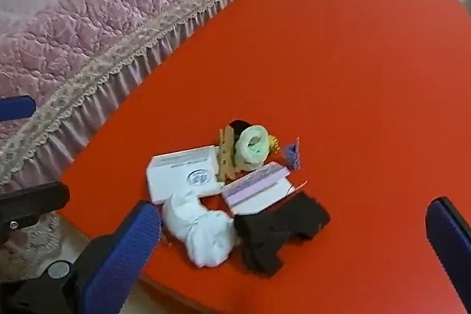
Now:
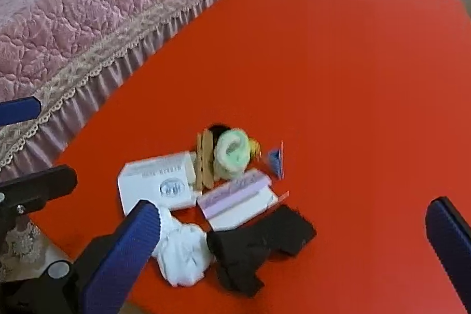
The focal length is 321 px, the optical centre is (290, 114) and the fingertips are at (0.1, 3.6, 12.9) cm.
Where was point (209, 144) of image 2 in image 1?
[230, 138]
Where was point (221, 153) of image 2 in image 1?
[243, 147]
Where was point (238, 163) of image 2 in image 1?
[258, 156]
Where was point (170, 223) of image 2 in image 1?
[199, 209]
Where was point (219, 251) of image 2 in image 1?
[245, 232]
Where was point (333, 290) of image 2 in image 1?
[346, 270]
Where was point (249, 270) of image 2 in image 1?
[271, 251]
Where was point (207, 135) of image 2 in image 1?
[228, 131]
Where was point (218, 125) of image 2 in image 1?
[239, 121]
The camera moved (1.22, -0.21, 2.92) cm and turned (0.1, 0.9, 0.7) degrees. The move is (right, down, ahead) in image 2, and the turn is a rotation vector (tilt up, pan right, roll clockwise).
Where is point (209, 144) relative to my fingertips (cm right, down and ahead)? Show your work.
In image 1: (230, 138)
Lens distortion: too large to triangulate
Depth by eye ≈ 30.8 cm
Right of the camera ≈ -8.0 cm
Down from the camera ≈ 2.9 cm
From the fingertips = (right, down, depth) - fingertips = (-8.0, 2.9, 30.8) - (0.1, 3.6, 12.9) = (-8.1, -0.7, 17.9) cm
Between the fingers? no
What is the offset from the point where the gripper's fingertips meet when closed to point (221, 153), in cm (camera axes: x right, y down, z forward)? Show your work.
In image 1: (243, 147)
Lens distortion: too large to triangulate
Depth by eye ≈ 27.9 cm
Right of the camera ≈ -6.2 cm
Down from the camera ≈ 3.5 cm
From the fingertips = (right, down, depth) - fingertips = (-6.2, 3.5, 27.9) - (0.1, 3.6, 12.9) = (-6.3, -0.1, 15.0) cm
Between the fingers? no
